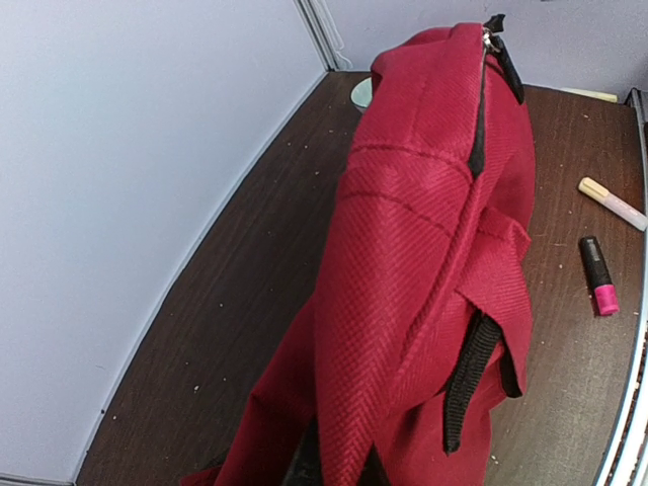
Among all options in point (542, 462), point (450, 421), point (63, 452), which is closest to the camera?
point (450, 421)

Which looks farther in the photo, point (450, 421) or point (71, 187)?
point (71, 187)

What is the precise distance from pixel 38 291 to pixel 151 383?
0.244 m

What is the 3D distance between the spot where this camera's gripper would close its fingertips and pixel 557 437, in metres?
0.336

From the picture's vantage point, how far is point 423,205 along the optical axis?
0.232 feet

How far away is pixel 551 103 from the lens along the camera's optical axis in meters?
0.497

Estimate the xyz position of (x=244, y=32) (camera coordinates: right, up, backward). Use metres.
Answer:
(-0.181, 0.454, -0.585)

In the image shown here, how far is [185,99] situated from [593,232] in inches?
27.12

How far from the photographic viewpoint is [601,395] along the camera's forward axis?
0.904 feet

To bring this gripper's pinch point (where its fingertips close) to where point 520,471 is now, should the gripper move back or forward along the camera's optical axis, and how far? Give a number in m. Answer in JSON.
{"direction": "forward", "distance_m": 0.181}

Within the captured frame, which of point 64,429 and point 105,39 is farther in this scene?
point 64,429

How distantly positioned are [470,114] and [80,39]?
570 mm

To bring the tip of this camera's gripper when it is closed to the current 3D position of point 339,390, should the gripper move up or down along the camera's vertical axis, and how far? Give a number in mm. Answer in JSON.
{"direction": "up", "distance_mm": 27}

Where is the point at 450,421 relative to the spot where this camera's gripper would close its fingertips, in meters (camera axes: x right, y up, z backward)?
(0.036, 0.000, -0.002)

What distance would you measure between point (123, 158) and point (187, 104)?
0.511 feet

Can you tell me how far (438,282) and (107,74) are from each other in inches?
22.75

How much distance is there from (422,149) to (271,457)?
8.9 cm

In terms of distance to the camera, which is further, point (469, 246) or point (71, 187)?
point (71, 187)

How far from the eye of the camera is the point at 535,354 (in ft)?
1.085

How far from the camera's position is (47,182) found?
0.377 meters

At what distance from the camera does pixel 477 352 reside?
0.095 metres

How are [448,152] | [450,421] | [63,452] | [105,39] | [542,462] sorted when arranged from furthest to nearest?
[63,452] → [105,39] → [542,462] → [450,421] → [448,152]

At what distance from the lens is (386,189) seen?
70 millimetres

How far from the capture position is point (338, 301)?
6.7cm

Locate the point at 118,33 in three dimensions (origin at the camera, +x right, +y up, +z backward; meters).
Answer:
(-0.340, 0.350, -0.391)

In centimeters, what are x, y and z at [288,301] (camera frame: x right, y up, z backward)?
(-6.4, -6.8, -48.3)

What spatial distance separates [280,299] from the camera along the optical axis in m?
0.490
